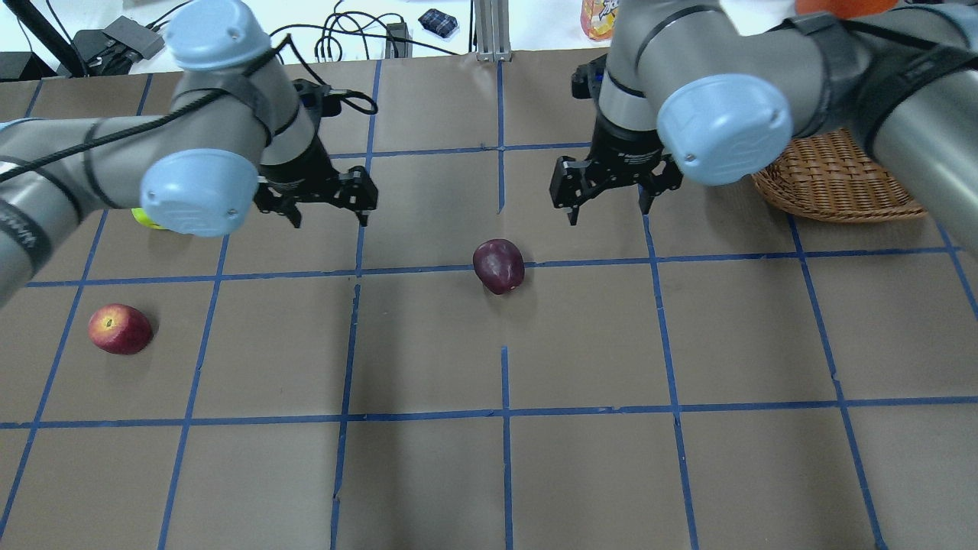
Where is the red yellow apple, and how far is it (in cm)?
(116, 328), 80.6 cm
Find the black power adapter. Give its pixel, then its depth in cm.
(399, 42), 117.2 cm
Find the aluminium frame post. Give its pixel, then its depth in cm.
(491, 17), 97.7 cm
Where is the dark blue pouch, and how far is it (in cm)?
(439, 24), 120.9 cm
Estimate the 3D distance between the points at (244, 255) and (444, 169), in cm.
37.7
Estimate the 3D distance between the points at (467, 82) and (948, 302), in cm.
89.1
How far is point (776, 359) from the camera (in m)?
0.798
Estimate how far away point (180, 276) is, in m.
0.907
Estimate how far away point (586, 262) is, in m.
0.878
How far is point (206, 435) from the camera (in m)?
0.798
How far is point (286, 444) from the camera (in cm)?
78.1
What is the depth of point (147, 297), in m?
0.896
